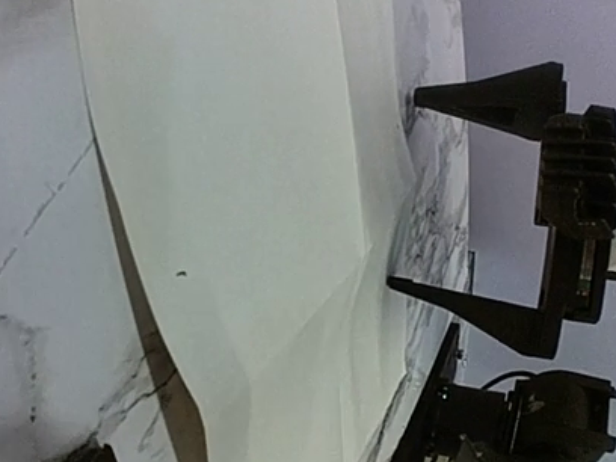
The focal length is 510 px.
Input: I'm trying to tell which is farther from the camera, the spot at pixel (203, 316) or the spot at pixel (449, 216).
(1) the spot at pixel (203, 316)
(2) the spot at pixel (449, 216)
Output: (2)
Input: Of the two, the spot at pixel (109, 15) and the spot at pixel (326, 204), which is closest to the camera?
(1) the spot at pixel (109, 15)
(2) the spot at pixel (326, 204)
Output: (1)
Input: In three-dimensional space, how far apart are the spot at pixel (109, 15) and the spot at pixel (129, 168)? [cm] Round it.
Output: 3 cm
Input: How much deeper does the spot at pixel (589, 426) sit in the image than the spot at pixel (129, 168)?
(1) 23 cm
(2) 101 cm
(3) 11 cm
(4) 48 cm
Output: (1)
Input: please estimate depth for the spot at pixel (21, 181)
(1) 7 cm
(2) 13 cm
(3) 39 cm
(4) 22 cm
Output: (1)
Input: dist the spot at pixel (203, 316) to the spot at pixel (326, 204)?
(1) 7 cm
(2) 3 cm
Output: (1)
Input: How far are the spot at pixel (21, 181) and the spot at pixel (449, 216) from each other?
(1) 35 cm
(2) 80 cm
(3) 53 cm
(4) 23 cm
Output: (1)
